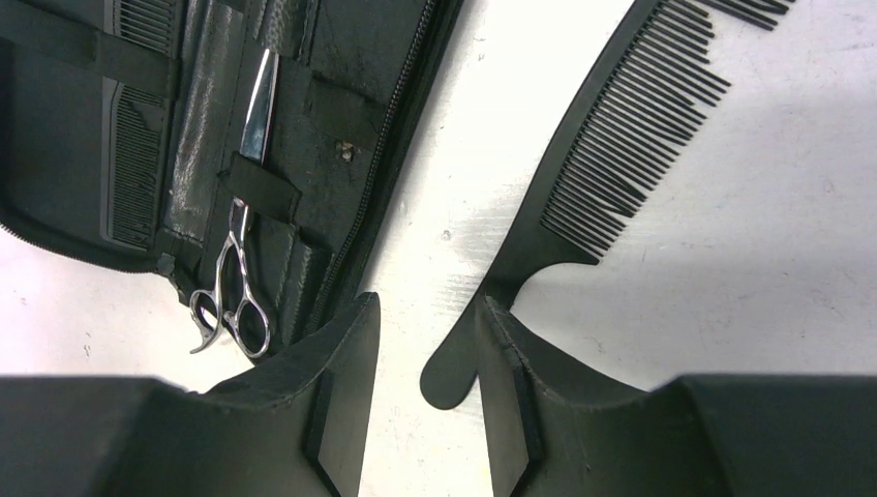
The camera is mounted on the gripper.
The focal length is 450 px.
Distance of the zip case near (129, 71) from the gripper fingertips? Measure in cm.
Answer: About 17.4 cm
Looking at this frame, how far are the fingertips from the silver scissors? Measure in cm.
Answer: About 14.5 cm
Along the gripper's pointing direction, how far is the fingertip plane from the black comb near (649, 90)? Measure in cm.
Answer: About 4.0 cm
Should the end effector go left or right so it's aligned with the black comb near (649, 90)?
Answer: Right
